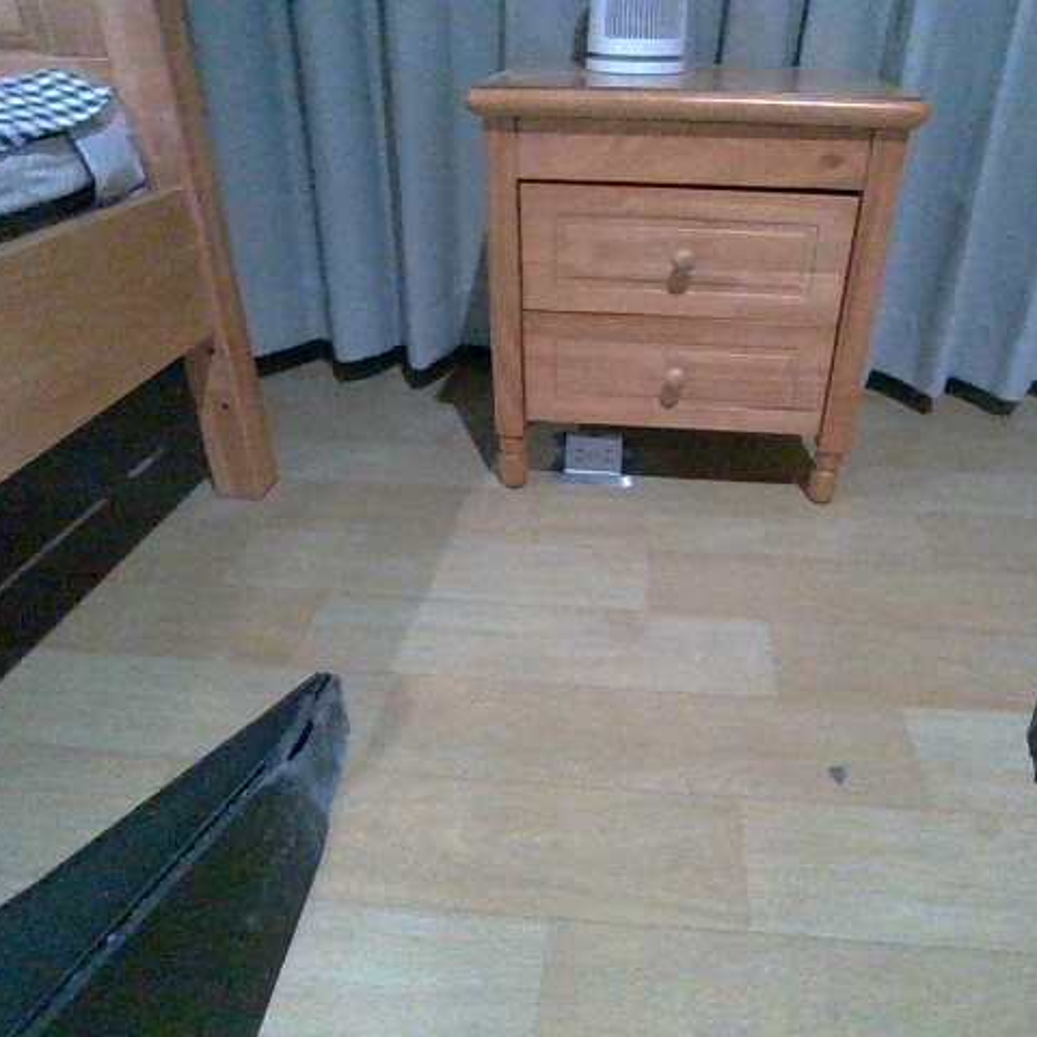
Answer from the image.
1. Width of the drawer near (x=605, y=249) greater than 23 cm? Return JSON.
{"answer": false}
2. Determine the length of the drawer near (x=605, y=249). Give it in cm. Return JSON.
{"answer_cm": 36.4}
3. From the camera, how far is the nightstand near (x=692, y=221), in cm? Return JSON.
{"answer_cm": 95.4}
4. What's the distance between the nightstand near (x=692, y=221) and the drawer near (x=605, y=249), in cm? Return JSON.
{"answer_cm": 10.1}
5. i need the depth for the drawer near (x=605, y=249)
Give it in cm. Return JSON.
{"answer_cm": 97.5}
